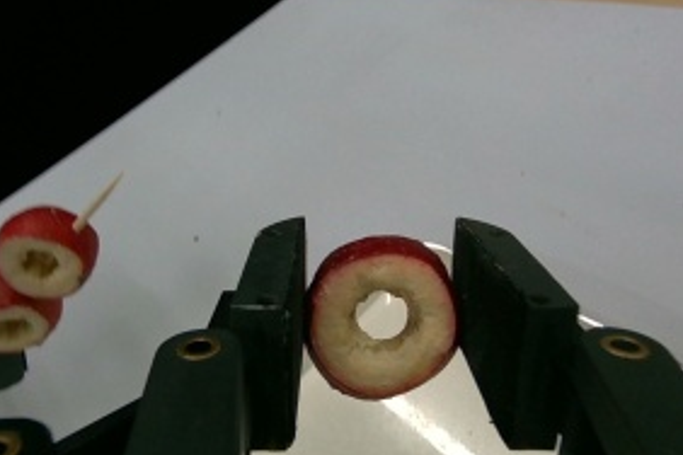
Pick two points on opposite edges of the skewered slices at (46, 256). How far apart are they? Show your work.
Real span: about 3.2 cm
Edge pixels: (46, 206), (46, 298)
Span in pixels = 298 - 206 = 92 px
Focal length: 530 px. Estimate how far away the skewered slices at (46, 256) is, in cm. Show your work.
Distance = focal length * real span / span in pixels = 530 * 3.2 / 92 = 18.4 cm
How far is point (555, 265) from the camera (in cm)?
22.3
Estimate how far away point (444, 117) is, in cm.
31.8
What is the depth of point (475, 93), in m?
0.323
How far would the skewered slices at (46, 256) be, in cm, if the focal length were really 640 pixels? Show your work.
Distance = focal length * real span / span in pixels = 640 * 3.2 / 92 = 22.3 cm
